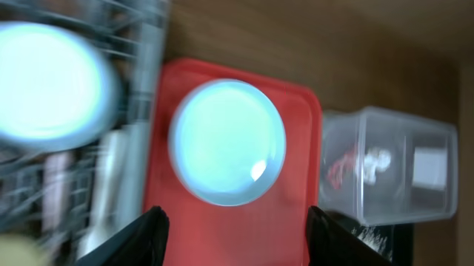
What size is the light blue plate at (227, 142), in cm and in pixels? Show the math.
Actual span ≈ 19.2 cm
Edge pixels: (227, 79), (227, 205)
Apparent span = 205 − 79 = 126 px
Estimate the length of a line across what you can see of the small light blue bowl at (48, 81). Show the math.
Actual span ≈ 11.2 cm
Edge pixels: (60, 29), (60, 151)
Apparent span = 151 − 29 = 122 px
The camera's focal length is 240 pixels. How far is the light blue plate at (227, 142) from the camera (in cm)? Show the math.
Depth = focal length × actual span ÷ apparent span = 240 × 19.2 ÷ 126 = 36.6 cm
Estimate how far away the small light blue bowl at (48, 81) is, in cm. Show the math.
Depth = focal length × actual span ÷ apparent span = 240 × 11.2 ÷ 122 = 22.0 cm
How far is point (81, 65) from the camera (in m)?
0.211
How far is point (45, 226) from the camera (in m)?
0.247
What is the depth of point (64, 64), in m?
0.206
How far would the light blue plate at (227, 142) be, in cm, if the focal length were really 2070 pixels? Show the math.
Depth = focal length × actual span ÷ apparent span = 2070 × 19.2 ÷ 126 = 315.4 cm
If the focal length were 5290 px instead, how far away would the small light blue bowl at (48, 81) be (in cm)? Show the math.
Depth = focal length × actual span ÷ apparent span = 5290 × 11.2 ÷ 122 = 485.6 cm
